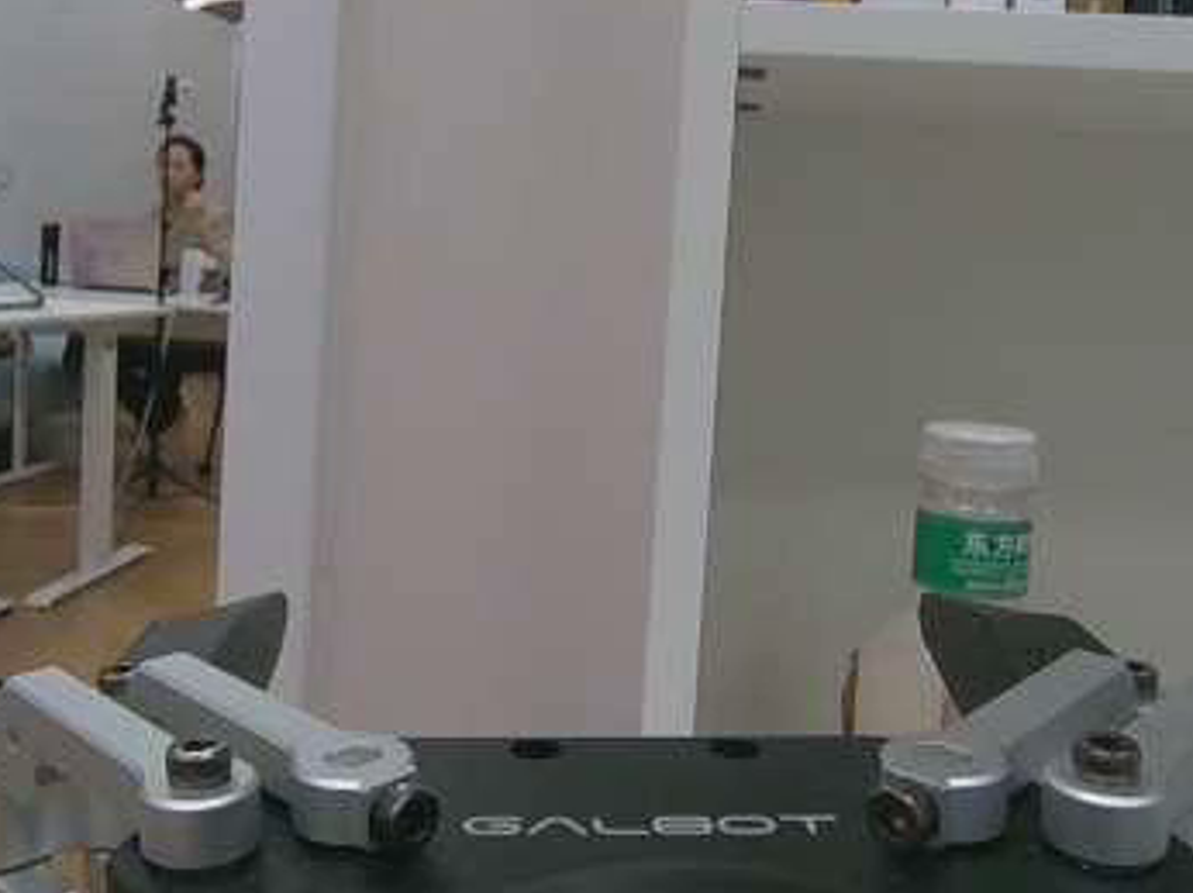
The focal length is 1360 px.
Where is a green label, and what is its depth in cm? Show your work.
Position in the image: (963, 556)
Endpoints: (916, 550), (1029, 562)
Apparent size = sqrt((1029 - 916)^2 + (562 - 550)^2) = 114 px
Actual size: about 3.9 cm
Distance from the camera = focal length * actual size / apparent size = 1360 * 3.9 / 114 = 46.5 cm
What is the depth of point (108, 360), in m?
3.60
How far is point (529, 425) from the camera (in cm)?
72.6
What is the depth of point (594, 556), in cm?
72.3
